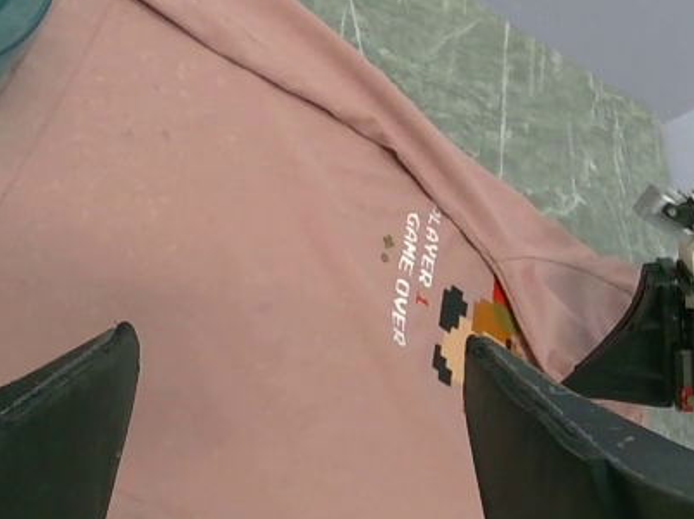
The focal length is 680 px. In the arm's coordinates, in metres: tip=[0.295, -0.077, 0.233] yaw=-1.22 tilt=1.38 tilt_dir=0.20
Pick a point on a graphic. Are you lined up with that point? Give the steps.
Graphic: at (487, 318)
Spot straight below the gripper: (17, 464)
Error right in the picture ≈ 0.337 m
Error up in the picture ≈ 0.155 m
Picture right, in the arm's axes = (cos(yaw), sin(yaw)) = (cos(-1.22), sin(-1.22)) = (0.344, -0.939)
Picture up, in the arm's axes = (-sin(yaw), cos(yaw)) = (0.939, 0.344)
Move = error right × picture right + error up × picture up = 0.337 × (0.344, -0.939) + 0.155 × (0.939, 0.344) = (0.261, -0.263) m
Goal = tip + move = (0.295, -0.077) + (0.261, -0.263) = (0.556, -0.340) m
Distance to move = √(0.261² + (-0.263)²) = 0.371 m
Lined up (within 0.02 m)? 0.371 ≥ 0.02, so no
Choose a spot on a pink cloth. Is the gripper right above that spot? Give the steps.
Pink cloth: at (192, 168)
Spot straight below the gripper: (17, 464)
Error right in the picture ≈ 0.064 m
Error up in the picture ≈ 0.184 m
Picture right, in the arm's axes = (cos(yaw), sin(yaw)) = (cos(-1.22), sin(-1.22)) = (0.344, -0.939)
Picture up, in the arm's axes = (-sin(yaw), cos(yaw)) = (0.939, 0.344)
Move = error right × picture right + error up × picture up = 0.064 × (0.344, -0.939) + 0.184 × (0.939, 0.344) = (0.195, 0.003) m
Goal = tip + move = (0.295, -0.077) + (0.195, 0.003) = (0.490, -0.074) m
Distance to move = √(0.195² + 0.003²) = 0.195 m
Lined up (within 0.02 m)? 0.195 ≥ 0.02, so no
